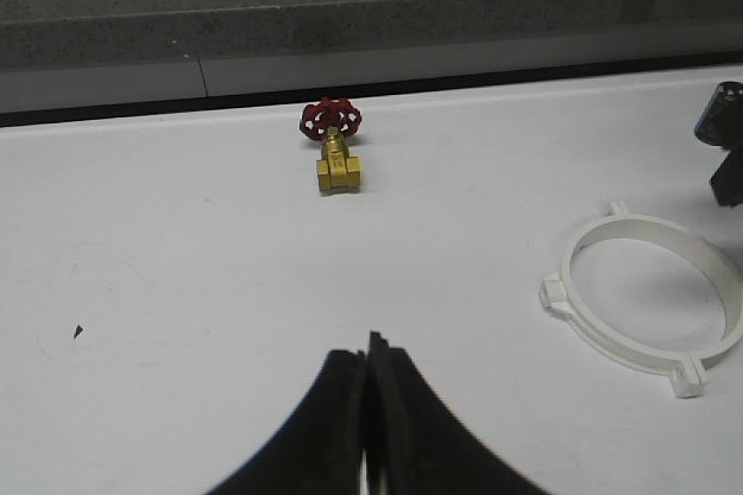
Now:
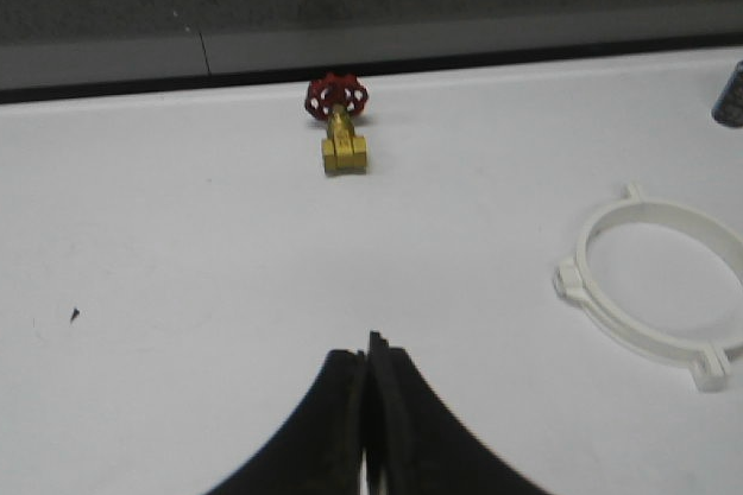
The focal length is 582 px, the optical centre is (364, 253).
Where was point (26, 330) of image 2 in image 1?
[31, 347]
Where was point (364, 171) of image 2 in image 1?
[358, 189]
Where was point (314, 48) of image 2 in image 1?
[309, 71]
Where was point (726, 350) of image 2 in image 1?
[703, 360]
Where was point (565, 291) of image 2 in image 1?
[550, 304]
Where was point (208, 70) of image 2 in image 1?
[206, 93]
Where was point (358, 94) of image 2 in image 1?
[352, 116]
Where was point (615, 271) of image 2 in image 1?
[598, 285]
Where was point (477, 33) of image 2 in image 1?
[466, 56]
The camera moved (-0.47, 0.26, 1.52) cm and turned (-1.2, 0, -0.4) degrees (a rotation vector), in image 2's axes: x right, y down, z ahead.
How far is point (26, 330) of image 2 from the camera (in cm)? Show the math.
Match in image 1: (31, 347)
Lens distortion: small
Corrected for the turn = (31, 347) rotated by (1.2, 0, 0.4) degrees = (31, 332)
Parallax in x = 31 − 26 = 5 px, too small to triangulate
Depth by eye ≈ 37.1 cm
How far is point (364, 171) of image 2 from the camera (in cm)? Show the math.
Match in image 1: (358, 189)
Lens distortion: small
Corrected for the turn = (358, 189) rotated by (1.2, 0, 0.4) degrees = (358, 177)
Parallax in x = 358 − 364 = -6 px, too small to triangulate
Depth by eye ≈ 46.1 cm
